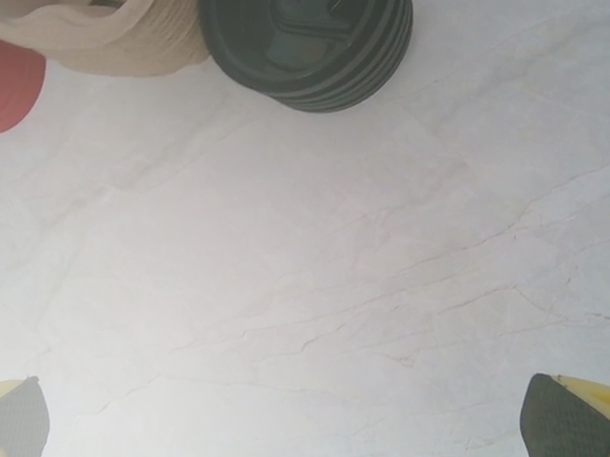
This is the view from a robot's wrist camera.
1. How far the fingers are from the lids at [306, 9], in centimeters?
18cm
